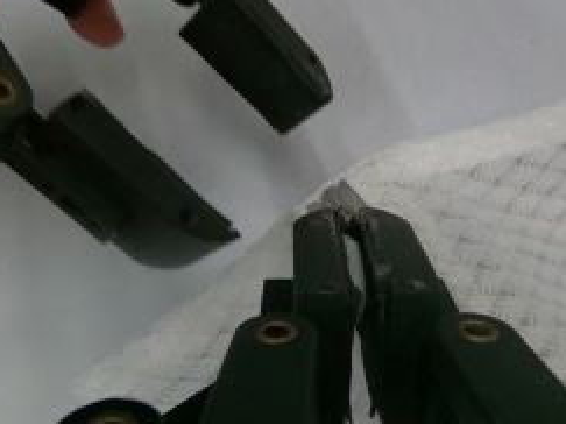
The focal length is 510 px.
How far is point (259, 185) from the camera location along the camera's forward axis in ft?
0.565

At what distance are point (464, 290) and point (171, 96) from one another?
13.0cm

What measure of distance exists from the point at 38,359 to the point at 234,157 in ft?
0.300

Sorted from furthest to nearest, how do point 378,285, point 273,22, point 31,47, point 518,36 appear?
1. point 31,47
2. point 518,36
3. point 273,22
4. point 378,285

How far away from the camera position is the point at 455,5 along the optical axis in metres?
0.185

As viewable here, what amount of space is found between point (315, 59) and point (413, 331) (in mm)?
91

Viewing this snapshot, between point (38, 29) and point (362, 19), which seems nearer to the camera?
point (362, 19)

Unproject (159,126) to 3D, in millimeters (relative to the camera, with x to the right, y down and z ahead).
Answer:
(-46, -32, 195)

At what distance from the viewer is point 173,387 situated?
14.3cm

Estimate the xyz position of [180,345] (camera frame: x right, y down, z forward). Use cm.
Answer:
(-3.0, 4.0, 15.3)

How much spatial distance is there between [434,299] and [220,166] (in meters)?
0.120

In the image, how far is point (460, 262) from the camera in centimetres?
13.8

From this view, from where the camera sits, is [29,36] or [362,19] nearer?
[362,19]

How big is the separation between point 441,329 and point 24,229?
0.550 feet

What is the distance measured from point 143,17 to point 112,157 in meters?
0.140

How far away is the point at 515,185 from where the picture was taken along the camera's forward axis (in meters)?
0.144

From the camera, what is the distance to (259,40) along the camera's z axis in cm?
13.4

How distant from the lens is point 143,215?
0.099 meters

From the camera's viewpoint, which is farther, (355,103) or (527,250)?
(355,103)

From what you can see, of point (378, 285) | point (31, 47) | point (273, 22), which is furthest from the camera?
point (31, 47)

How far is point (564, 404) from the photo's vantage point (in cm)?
5.3

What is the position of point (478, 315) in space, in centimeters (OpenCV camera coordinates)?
(2.9, 1.5, 7.2)

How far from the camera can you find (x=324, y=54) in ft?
0.625
